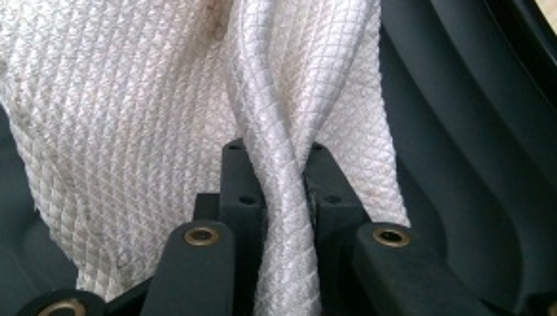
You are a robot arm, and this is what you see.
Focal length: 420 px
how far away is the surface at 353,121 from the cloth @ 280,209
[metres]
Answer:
0.057 metres
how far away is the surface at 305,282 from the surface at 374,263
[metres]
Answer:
0.017 metres
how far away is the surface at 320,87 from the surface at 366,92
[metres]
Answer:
0.034 metres
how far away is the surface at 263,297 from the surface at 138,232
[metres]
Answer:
0.062 metres
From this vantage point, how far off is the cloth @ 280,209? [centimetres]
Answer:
8.6 centimetres
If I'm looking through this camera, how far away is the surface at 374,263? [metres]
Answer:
0.067 metres
